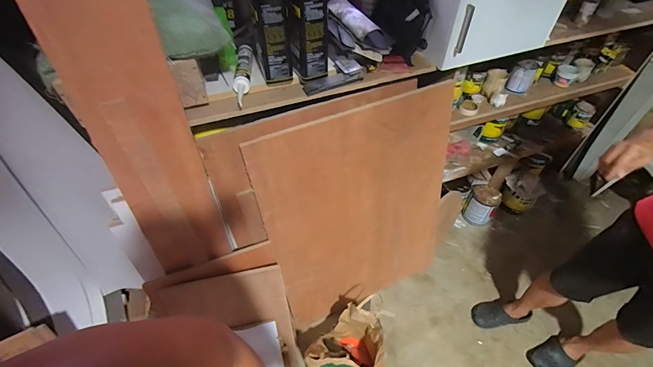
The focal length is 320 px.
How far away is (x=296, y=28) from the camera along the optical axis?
862mm

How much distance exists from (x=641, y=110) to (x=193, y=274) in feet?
7.823

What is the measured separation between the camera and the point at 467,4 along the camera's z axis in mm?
920

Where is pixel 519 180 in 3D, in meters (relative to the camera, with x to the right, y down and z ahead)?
(1.121, -0.016, 1.848)

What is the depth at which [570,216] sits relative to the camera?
1.940 m

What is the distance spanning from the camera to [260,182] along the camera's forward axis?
1028 millimetres

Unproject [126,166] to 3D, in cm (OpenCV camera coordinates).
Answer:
(-56.9, -5.0, 90.5)

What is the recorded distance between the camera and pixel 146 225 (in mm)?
1037

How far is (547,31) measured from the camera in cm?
110.8

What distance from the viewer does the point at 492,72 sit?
1.441m

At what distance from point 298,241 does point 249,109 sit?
0.554 m

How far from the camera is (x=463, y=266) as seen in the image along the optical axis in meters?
1.743

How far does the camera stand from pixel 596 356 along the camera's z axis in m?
1.414

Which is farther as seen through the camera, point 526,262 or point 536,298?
point 526,262

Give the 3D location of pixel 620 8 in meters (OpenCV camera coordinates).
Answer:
(1.270, -0.754, 1.373)

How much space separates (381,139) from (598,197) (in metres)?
1.871

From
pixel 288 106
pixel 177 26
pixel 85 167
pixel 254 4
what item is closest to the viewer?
pixel 177 26

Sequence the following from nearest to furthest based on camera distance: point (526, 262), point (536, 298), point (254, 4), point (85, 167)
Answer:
point (254, 4)
point (85, 167)
point (536, 298)
point (526, 262)

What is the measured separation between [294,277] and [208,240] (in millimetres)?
410

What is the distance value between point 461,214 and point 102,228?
1.903m

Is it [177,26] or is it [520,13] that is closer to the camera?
[177,26]

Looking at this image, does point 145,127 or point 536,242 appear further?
point 536,242

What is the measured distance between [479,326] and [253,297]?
3.573ft
